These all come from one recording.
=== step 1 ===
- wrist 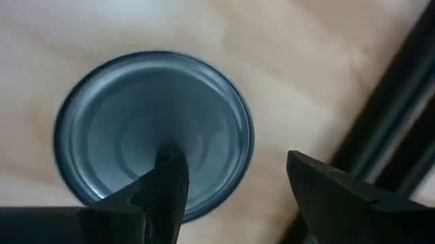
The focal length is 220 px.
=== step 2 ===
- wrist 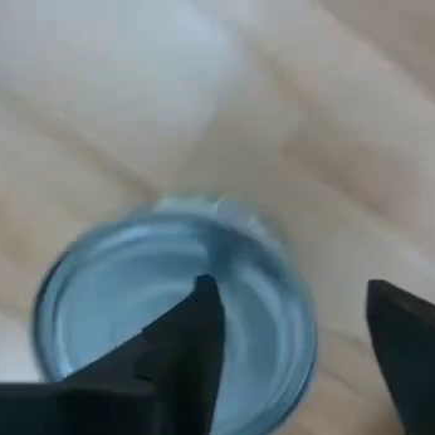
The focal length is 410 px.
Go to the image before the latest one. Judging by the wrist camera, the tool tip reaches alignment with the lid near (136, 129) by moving up.
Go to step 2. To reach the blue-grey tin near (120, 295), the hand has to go left.
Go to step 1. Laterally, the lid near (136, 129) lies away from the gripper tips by 6 centimetres left.
